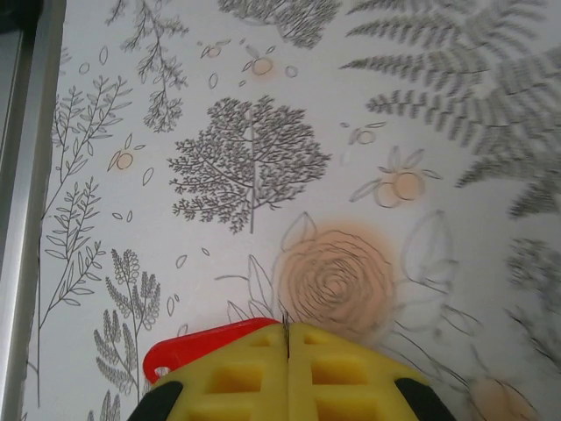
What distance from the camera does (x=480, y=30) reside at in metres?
0.14

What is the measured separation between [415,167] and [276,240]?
0.06 m

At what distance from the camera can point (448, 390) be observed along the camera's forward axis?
98 millimetres

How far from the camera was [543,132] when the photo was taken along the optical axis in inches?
4.72

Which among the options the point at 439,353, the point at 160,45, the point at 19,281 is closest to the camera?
the point at 439,353

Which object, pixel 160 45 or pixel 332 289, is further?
pixel 160 45

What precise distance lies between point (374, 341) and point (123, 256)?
95mm

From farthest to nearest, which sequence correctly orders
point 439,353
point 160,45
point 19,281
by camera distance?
point 160,45 > point 19,281 > point 439,353

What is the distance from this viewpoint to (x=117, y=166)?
14.4 cm

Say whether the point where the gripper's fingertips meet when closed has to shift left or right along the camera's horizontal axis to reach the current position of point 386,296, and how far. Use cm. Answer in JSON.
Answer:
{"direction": "right", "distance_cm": 3.2}

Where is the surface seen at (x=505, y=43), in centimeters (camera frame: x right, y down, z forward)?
(8.8, -6.6, 13.5)

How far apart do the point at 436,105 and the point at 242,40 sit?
0.09m

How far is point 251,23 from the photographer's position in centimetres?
16.0

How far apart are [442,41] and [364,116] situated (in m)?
0.05

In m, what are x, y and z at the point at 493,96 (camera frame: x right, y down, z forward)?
(0.079, -0.043, 0.128)

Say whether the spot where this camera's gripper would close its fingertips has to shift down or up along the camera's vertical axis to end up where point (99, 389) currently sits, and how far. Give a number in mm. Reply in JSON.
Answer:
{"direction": "down", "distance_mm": 25}

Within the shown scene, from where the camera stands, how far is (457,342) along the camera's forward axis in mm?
102

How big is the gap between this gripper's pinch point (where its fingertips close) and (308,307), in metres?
0.02

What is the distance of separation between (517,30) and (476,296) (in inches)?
4.27

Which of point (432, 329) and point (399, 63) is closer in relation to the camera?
point (432, 329)

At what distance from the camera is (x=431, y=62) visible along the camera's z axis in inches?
5.39

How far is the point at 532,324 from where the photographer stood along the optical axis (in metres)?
0.10

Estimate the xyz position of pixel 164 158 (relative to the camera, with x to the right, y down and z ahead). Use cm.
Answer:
(-4.9, -2.1, 14.1)

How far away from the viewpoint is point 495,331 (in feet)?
0.33

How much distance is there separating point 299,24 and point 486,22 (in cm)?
7.8

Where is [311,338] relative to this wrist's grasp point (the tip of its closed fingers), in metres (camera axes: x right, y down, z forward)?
(0.006, -0.005, -0.012)

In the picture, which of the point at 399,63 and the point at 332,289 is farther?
the point at 399,63
